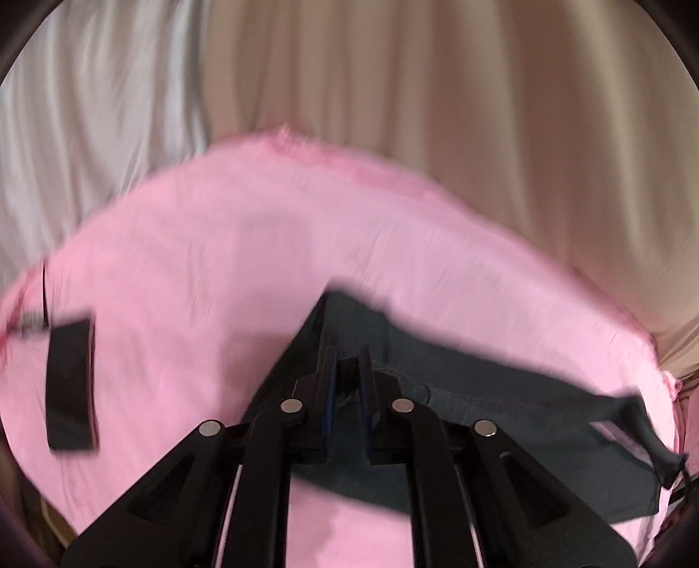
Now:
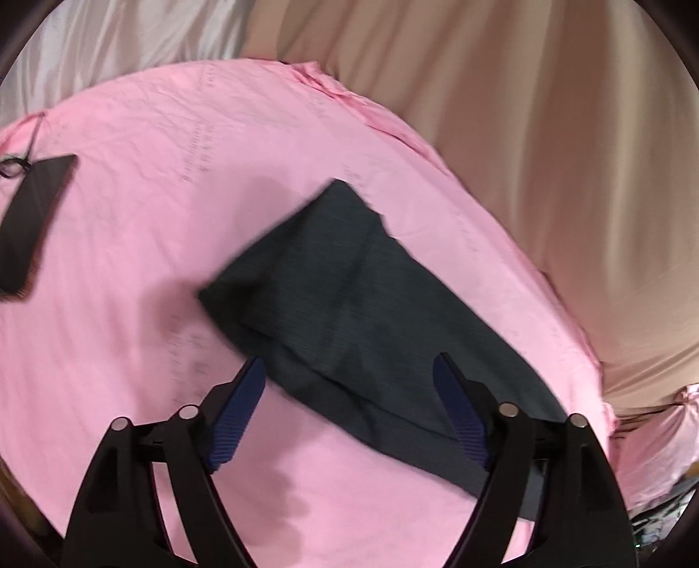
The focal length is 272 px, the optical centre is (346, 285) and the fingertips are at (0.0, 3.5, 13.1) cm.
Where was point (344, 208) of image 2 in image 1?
[350, 313]
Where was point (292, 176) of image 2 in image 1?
[291, 281]
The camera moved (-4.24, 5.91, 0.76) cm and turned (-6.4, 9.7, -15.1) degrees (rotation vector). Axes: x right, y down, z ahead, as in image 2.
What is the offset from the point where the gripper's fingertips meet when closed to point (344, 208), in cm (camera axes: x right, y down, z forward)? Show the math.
In image 1: (350, 313)
Lens distortion: small
Corrected for the turn = (350, 313) rotated by (6.4, -9.7, 15.1) degrees = (301, 277)
Disparity in y = 277 - 208 = 69 px
Pixels from centre = 277 - 285 = -8 px
Depth = (focal length * move down - pixels from centre * move ahead) / disparity = (272 * 5.91 - (-8) * 0.76) / 69 = (1607.52 - (-6.08)) / 69 = 1613.6 / 69 = 23.4 cm
Right of the camera ≈ -0.1 cm
Down from the camera ≈ -6.9 cm
Offset = (right, down, depth) - fingertips = (-0.1, -6.9, 23.4) - (0.0, 3.5, 13.1) = (-0.1, -10.4, 10.3) cm
Between the fingers? no
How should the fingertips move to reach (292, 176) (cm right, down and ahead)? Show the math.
In image 1: (291, 281)
Lens distortion: too large to triangulate
Depth ≈ 27.5 cm
Right of the camera ≈ -5.9 cm
Down from the camera ≈ -11.9 cm
Offset = (right, down, depth) - fingertips = (-5.9, -11.9, 27.5) - (0.0, 3.5, 13.1) = (-5.9, -15.4, 14.4) cm
Between the fingers? no
